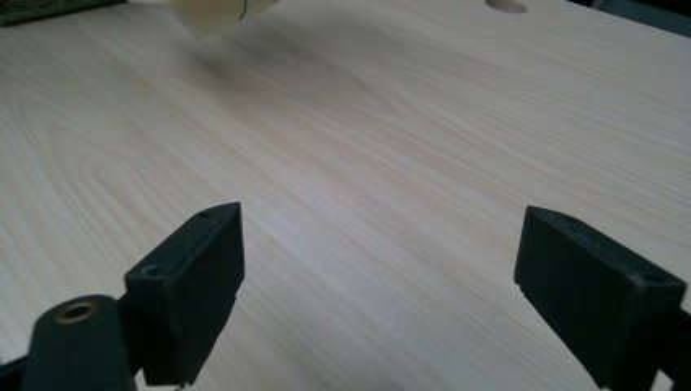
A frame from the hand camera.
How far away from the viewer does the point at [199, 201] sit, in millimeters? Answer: Around 189 millimeters.
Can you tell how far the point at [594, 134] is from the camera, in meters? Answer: Around 0.258 meters.
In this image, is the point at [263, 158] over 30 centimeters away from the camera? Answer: No.
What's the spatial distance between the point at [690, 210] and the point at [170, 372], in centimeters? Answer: Around 27.8 centimeters.
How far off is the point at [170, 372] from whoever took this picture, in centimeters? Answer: Around 6.9 centimeters.
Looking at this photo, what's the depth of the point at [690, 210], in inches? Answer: Around 8.2 inches.
